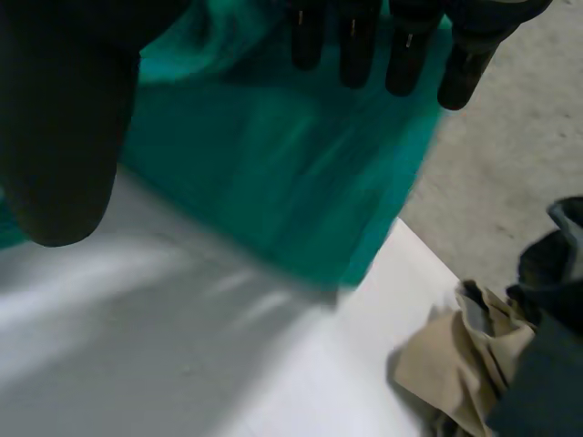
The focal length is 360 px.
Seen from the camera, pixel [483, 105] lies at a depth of 0.575 meters.
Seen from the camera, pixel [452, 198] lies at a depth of 0.614 meters.
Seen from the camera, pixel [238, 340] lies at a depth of 0.200 meters.
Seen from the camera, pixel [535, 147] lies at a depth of 0.549 meters.
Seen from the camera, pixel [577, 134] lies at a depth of 0.523 meters.
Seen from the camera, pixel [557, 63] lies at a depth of 0.524 meters.
